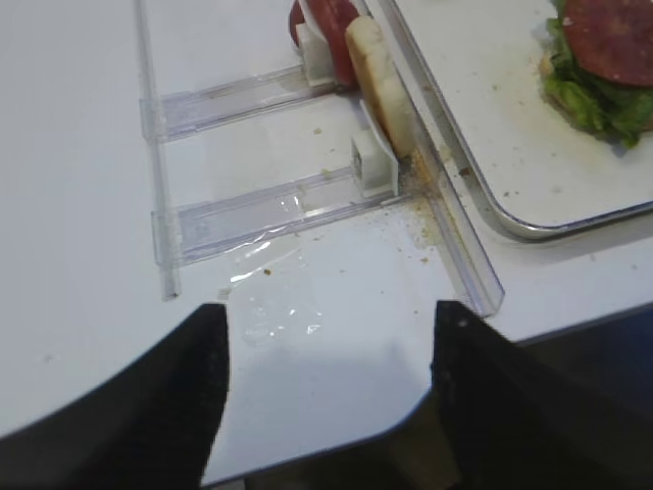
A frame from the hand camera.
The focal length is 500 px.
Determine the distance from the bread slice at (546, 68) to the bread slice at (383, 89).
The distance from the bread slice at (546, 68) to the bread slice at (383, 89) is 15.0 cm.
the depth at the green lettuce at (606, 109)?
From the viewpoint of this photo, the green lettuce at (606, 109) is 30.9 cm away.
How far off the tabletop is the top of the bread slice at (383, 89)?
The top of the bread slice at (383, 89) is 8.8 cm above the tabletop.
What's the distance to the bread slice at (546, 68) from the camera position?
The bread slice at (546, 68) is at a depth of 34.1 cm.
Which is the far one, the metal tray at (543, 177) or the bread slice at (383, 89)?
Of the metal tray at (543, 177) and the bread slice at (383, 89), the more distant from the viewpoint is the metal tray.
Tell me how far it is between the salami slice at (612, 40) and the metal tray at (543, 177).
The segment joining the salami slice at (612, 40) and the metal tray at (543, 177) has a length of 9.2 cm.
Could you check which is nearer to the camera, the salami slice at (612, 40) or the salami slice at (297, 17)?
In the comparison between the salami slice at (612, 40) and the salami slice at (297, 17), the closer to the camera is the salami slice at (612, 40).
